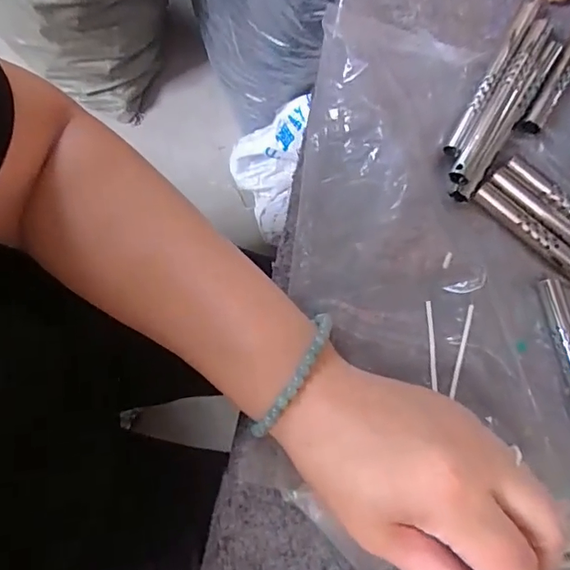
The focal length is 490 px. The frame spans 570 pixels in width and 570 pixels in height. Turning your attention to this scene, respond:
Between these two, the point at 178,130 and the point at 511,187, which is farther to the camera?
the point at 178,130

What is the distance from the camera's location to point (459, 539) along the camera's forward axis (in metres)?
0.18

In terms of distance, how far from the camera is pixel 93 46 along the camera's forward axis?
2.500ft

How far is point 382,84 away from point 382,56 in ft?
0.05

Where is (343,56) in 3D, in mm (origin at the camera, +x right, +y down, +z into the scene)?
(31, -121, 256)

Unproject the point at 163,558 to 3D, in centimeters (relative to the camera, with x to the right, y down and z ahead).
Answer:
(-11.3, 25.3, 46.7)

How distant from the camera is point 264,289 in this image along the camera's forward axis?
244mm

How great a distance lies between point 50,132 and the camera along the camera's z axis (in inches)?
9.49

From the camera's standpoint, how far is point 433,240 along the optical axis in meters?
0.27

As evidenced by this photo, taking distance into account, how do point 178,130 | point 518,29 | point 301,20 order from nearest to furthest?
point 518,29
point 301,20
point 178,130

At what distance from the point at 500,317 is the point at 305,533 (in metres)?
0.15

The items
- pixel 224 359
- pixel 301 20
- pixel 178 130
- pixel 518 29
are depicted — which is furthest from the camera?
pixel 178 130

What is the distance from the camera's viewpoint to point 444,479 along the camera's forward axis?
0.18 m

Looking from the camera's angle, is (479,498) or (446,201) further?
(446,201)

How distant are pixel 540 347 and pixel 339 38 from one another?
196 millimetres

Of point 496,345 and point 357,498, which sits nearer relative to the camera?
point 357,498

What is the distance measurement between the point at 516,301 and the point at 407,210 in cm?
7.6

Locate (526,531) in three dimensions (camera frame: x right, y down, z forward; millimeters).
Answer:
(88, 90, 189)

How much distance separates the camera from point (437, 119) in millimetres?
275

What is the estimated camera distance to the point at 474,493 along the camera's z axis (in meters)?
0.18

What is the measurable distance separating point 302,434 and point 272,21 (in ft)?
1.94

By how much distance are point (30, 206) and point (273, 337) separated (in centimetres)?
13.9

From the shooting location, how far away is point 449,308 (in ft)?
0.85
